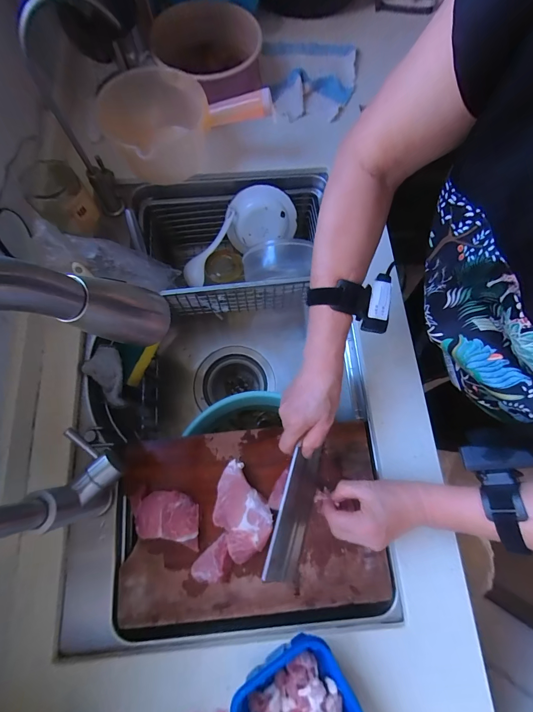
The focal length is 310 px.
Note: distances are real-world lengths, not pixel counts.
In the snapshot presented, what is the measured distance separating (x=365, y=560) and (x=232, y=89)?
85.0 cm

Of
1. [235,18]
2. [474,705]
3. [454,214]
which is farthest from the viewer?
[235,18]

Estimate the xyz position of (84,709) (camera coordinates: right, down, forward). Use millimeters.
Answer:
(-219, 423, 376)

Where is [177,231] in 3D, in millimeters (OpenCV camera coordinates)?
(-205, -288, 724)

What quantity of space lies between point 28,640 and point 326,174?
86.2 centimetres

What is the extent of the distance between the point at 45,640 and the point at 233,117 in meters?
0.82

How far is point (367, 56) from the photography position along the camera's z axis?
784mm

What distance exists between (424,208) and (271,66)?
0.57 m

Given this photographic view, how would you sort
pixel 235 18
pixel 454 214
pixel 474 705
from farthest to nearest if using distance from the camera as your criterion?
pixel 235 18, pixel 474 705, pixel 454 214

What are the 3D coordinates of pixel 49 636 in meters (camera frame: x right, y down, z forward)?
(-0.279, 0.359, 0.402)

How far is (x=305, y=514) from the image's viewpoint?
427mm

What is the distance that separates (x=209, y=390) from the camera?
29.14 inches

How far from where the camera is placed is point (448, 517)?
13.98 inches

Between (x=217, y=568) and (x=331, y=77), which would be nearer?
(x=217, y=568)

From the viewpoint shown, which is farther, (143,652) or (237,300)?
(237,300)

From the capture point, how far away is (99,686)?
0.39 m

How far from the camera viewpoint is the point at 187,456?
1.579 ft

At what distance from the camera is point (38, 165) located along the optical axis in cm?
47.6

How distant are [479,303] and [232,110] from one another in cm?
50.5

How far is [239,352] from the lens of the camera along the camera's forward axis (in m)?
0.74

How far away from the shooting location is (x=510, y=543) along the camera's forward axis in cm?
32.8

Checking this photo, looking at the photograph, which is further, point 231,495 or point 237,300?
point 237,300

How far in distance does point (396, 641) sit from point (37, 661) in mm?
450
